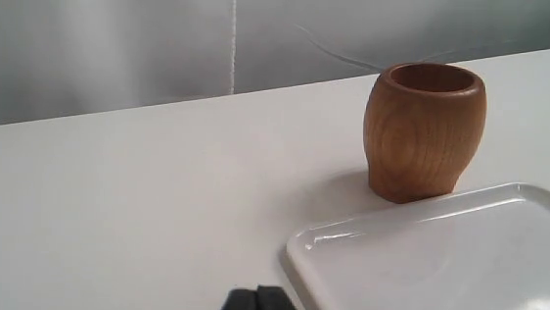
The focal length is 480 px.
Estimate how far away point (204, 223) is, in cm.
43.8
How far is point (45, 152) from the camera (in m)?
0.566
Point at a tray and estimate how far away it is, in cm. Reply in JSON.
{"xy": [448, 295], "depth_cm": 33.3}
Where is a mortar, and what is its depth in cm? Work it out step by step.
Pixel: (424, 129)
Edges: (425, 63), (425, 198)
Size in the image = 198 - 63 = 135 px
Physical size: about 11.1 cm
Distance from the camera = focal length * physical size / size in the image = 480 * 11.1 / 135 = 39.5 cm
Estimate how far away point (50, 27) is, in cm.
59.9
